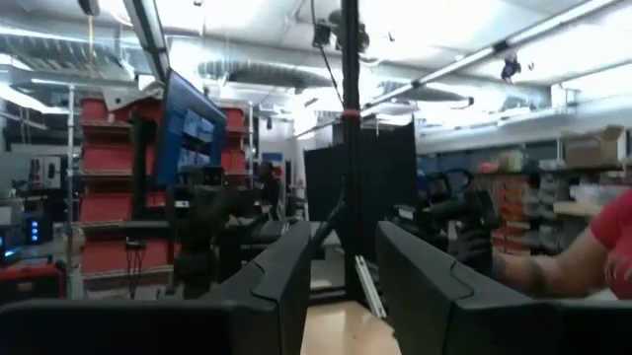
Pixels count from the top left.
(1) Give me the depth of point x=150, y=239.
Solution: Depth: 1.15 m.
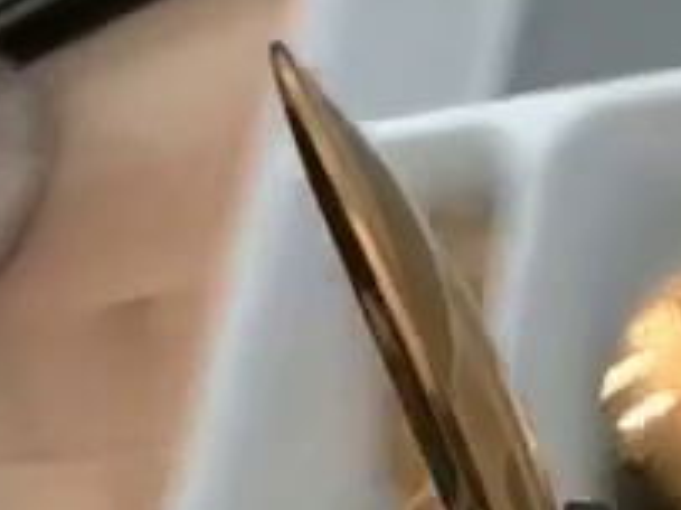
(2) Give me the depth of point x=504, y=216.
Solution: Depth: 0.20 m.
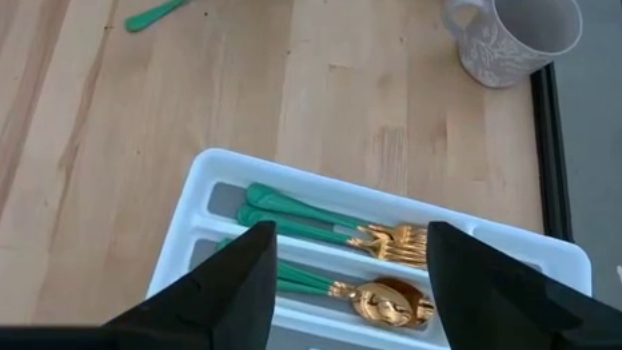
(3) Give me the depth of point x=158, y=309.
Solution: Depth: 0.06 m.
